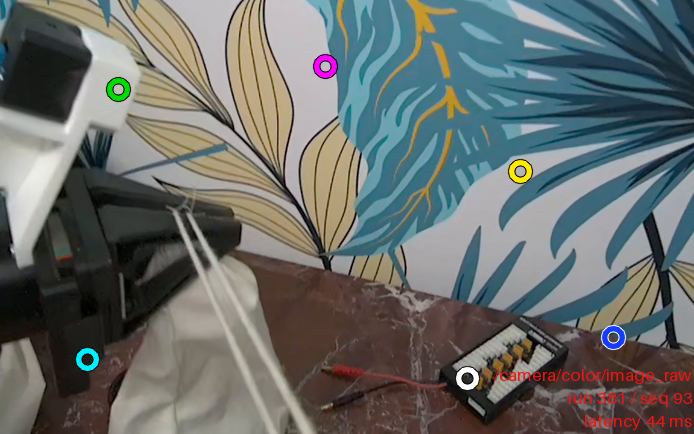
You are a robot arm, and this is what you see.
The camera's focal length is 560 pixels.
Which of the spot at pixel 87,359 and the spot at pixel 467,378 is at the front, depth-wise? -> the spot at pixel 87,359
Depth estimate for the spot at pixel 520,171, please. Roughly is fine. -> ~656 mm
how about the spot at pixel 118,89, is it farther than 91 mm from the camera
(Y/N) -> Y
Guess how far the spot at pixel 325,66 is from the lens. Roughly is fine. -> ~657 mm
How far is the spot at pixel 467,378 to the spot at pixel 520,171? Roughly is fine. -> ~231 mm
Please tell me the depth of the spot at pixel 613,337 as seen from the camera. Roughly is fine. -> ~692 mm
